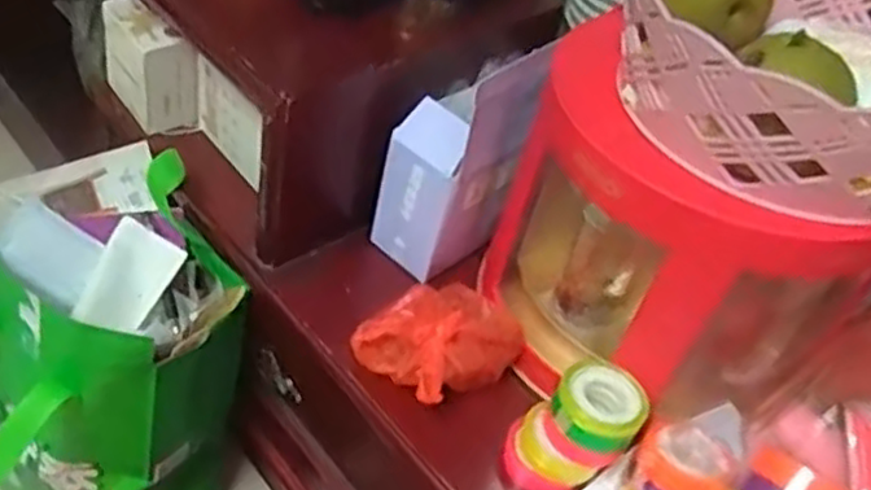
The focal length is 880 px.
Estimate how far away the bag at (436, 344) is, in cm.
64.3
